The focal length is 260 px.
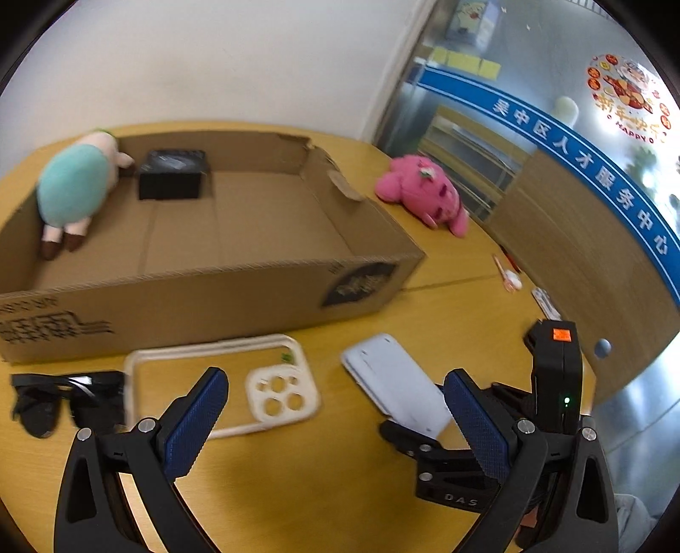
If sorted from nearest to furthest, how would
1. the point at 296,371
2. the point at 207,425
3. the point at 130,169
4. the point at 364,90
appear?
the point at 207,425, the point at 296,371, the point at 130,169, the point at 364,90

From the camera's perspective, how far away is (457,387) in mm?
93

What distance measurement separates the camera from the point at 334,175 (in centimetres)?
35.0

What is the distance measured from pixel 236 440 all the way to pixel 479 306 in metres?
0.401

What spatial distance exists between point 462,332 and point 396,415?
0.635ft

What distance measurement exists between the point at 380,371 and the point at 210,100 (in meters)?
0.917

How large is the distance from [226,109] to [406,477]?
1007mm

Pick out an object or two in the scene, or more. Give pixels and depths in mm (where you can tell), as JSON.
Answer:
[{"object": "cream phone case", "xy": [284, 395], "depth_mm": 195}, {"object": "small black box", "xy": [172, 175], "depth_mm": 277}, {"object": "teal plush", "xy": [77, 183]}, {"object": "pink plush", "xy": [425, 192], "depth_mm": 483}, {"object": "cardboard box", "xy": [204, 298], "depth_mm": 157}]

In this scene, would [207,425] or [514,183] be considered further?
[514,183]

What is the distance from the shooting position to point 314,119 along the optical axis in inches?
32.85

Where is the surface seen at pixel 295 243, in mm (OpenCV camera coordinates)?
(-52, -63, 324)

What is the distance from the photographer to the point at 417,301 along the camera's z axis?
0.340 m

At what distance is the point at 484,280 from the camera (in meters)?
0.468

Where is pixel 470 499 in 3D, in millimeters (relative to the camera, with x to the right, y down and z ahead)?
(78, 120, 101)

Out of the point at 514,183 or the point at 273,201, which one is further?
the point at 514,183

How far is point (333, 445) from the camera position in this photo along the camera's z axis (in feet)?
0.593

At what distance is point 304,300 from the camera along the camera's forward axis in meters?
0.210

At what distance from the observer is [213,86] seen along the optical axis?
0.569 meters
